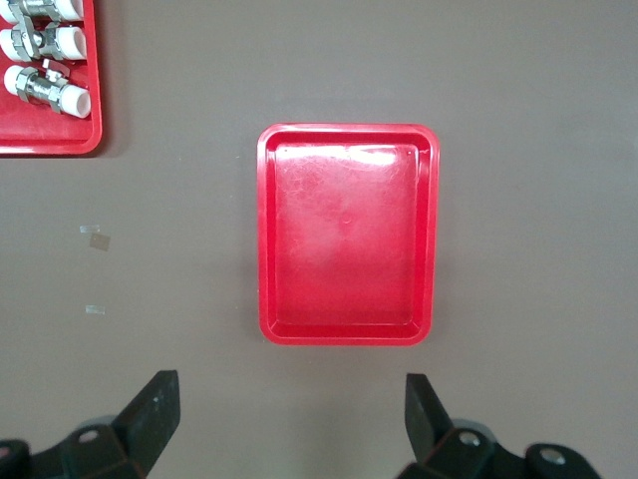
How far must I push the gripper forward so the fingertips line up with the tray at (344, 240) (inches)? ~17.4 in
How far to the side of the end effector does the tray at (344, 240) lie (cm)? 5.1 cm right
